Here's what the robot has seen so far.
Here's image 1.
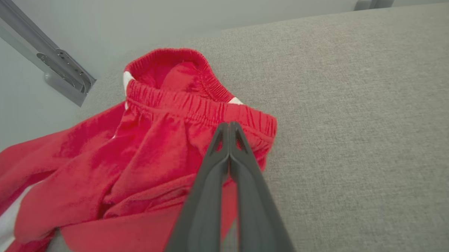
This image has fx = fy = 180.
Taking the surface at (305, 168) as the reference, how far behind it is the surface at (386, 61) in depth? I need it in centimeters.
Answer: Approx. 4.4 centimeters.
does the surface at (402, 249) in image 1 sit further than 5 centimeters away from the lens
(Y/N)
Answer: Y.
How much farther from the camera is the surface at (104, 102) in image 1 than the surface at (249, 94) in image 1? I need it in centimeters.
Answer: Approx. 4.7 centimeters.
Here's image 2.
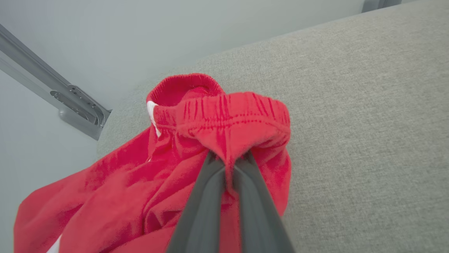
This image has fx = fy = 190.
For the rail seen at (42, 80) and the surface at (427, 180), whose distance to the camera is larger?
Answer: The rail seen at (42, 80).
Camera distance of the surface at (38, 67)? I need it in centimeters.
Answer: Approx. 50.6 centimeters.
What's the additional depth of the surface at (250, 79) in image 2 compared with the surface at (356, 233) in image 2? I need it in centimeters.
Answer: Approx. 11.4 centimeters.
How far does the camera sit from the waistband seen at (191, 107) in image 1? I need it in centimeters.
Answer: Approx. 15.7 centimeters.
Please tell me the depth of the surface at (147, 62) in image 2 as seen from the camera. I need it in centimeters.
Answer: Approx. 60.7 centimeters.
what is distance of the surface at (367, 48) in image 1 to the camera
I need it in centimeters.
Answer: Approx. 21.1 centimeters.
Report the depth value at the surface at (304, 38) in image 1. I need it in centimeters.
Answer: Approx. 24.2 centimeters.
